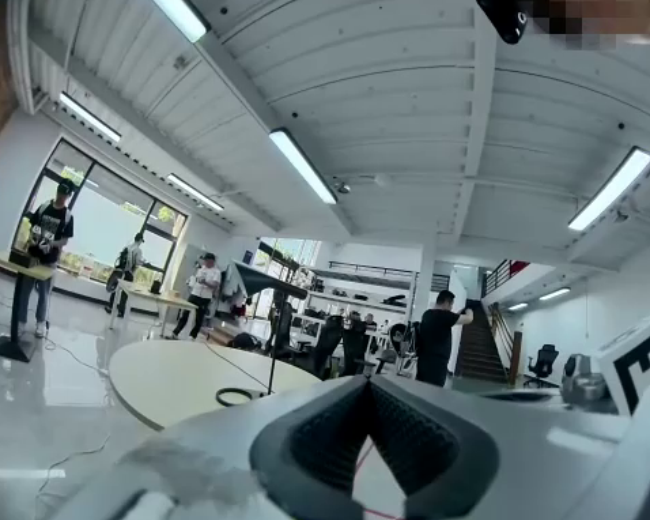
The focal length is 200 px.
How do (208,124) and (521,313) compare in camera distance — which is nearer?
(208,124)

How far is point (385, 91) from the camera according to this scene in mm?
1188

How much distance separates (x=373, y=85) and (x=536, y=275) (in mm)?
4008

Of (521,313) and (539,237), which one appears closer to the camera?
(539,237)

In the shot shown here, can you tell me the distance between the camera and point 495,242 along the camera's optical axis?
7.559 ft

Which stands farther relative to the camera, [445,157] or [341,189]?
[341,189]

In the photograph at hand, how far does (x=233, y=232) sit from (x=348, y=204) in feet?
9.345

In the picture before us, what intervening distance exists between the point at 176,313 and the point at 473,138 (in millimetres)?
4987

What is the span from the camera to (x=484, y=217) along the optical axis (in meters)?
2.004

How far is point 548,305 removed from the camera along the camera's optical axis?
2665 millimetres

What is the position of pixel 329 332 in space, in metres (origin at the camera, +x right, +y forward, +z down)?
(0.037, 2.041, 0.750)

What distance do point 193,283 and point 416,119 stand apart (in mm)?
3983

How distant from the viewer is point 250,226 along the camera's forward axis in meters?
4.344

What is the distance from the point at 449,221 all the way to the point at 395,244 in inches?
36.01

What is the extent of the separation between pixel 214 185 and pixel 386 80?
9.046 ft

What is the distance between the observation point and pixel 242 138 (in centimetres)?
205.2

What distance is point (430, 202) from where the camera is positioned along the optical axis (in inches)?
85.29

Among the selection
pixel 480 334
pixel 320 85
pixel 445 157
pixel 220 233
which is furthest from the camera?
pixel 220 233

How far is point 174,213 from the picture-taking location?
12.756 feet

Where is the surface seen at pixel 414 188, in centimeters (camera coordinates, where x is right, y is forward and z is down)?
(96.0, 206.1, -80.4)

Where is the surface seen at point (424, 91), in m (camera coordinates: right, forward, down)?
(0.630, 1.074, -1.165)

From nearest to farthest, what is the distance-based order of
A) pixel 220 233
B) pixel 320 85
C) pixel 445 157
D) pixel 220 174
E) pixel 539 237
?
pixel 320 85 < pixel 445 157 < pixel 539 237 < pixel 220 174 < pixel 220 233

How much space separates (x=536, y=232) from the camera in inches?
70.70
